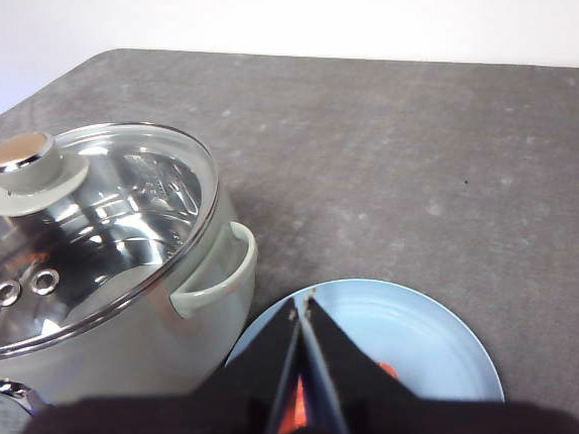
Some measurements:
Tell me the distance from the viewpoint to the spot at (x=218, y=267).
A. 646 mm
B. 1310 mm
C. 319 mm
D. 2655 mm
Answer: C
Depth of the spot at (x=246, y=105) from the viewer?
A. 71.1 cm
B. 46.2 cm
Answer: A
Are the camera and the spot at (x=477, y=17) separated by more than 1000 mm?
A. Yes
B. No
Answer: B
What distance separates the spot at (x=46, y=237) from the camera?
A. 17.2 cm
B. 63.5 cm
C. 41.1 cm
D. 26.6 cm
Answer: C
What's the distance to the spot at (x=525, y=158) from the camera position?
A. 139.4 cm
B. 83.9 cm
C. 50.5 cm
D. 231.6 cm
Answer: C
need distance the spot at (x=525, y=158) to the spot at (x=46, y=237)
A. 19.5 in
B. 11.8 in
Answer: A
